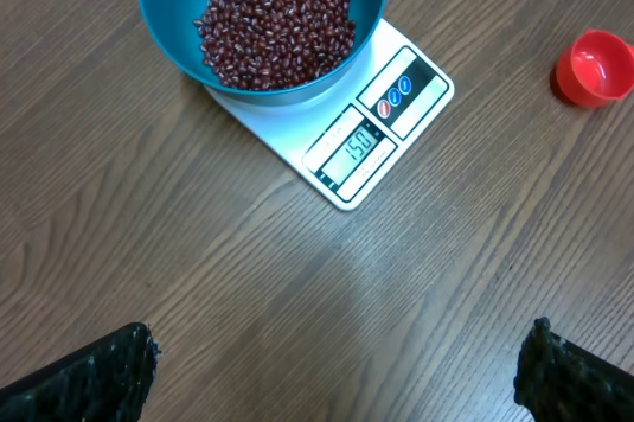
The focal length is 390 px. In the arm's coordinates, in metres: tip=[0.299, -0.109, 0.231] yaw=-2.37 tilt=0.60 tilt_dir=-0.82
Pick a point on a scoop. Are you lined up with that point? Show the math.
Scoop: at (600, 62)
Going straight down, the gripper lands at: (338, 289)
Error right in the picture ≈ 0.240 m
Error up in the picture ≈ 0.208 m
Picture right, in the arm's axes = (cos(yaw), sin(yaw)) = (cos(-2.37), sin(-2.37)) = (-0.717, -0.697)
Picture up, in the arm's axes = (-sin(yaw), cos(yaw)) = (0.697, -0.717)
Move = error right × picture right + error up × picture up = 0.240 × (-0.717, -0.697) + 0.208 × (0.697, -0.717) = (-0.027, -0.316) m
Goal = tip + move = (0.299, -0.109) + (-0.027, -0.316) = (0.272, -0.425) m
Distance to move = √((-0.027)² + (-0.316)²) = 0.317 m
Lined up (within 0.02 m)? 0.317 ≥ 0.02, so no
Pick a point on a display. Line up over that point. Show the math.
Display: at (356, 148)
Going straight down, the gripper lands at: (338, 289)
Error right in the picture ≈ 0.015 m
Error up in the picture ≈ 0.120 m
Picture right, in the arm's axes = (cos(yaw), sin(yaw)) = (cos(-2.37), sin(-2.37)) = (-0.717, -0.697)
Picture up, in the arm's axes = (-sin(yaw), cos(yaw)) = (0.697, -0.717)
Move = error right × picture right + error up × picture up = 0.015 × (-0.717, -0.697) + 0.120 × (0.697, -0.717) = (0.073, -0.096) m
Goal = tip + move = (0.299, -0.109) + (0.073, -0.096) = (0.372, -0.205) m
Distance to move = √(0.073² + (-0.096)²) = 0.121 m
Lined up already (within 0.02 m)? 0.121 ≥ 0.02, so no
